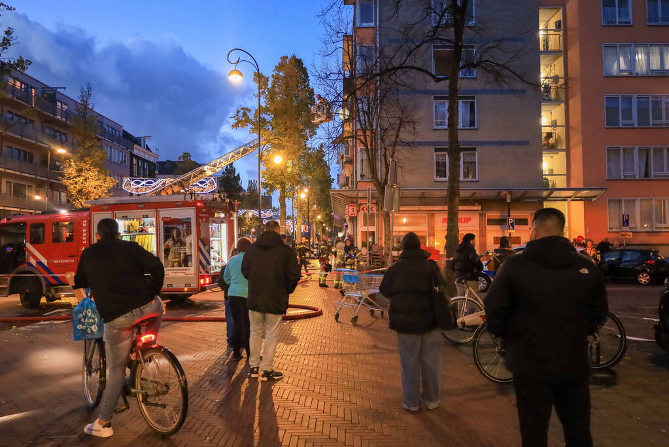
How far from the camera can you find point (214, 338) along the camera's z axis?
9109 millimetres

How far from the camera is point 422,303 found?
501 cm

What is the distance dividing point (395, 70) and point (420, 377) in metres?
7.40

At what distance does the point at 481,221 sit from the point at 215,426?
81.7 feet

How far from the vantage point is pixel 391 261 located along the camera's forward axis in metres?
14.1

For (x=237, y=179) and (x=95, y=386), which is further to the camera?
(x=237, y=179)

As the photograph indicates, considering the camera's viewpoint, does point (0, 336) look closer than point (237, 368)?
No

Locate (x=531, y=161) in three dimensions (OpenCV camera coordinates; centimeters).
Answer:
(1095, -346, 2767)

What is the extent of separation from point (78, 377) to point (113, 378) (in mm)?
2754

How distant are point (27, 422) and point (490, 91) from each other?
27.5 m

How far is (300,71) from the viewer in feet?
99.7

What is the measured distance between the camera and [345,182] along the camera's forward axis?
4994 centimetres

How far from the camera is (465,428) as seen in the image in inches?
184

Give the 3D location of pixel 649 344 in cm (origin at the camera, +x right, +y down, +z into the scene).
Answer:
(527, 202, 831)

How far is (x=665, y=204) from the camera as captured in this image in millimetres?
28266

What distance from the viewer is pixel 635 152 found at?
93.5 feet

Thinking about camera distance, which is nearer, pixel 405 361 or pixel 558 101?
pixel 405 361

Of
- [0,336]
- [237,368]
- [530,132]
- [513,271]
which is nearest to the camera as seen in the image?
[513,271]

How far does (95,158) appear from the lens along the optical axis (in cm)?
3466

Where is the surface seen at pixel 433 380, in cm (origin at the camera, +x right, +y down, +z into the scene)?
(102, 163, 516)

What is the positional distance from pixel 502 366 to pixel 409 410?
1727mm

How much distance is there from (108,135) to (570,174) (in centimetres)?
4645

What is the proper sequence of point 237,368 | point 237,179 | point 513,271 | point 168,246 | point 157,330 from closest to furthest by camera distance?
point 513,271 → point 157,330 → point 237,368 → point 168,246 → point 237,179
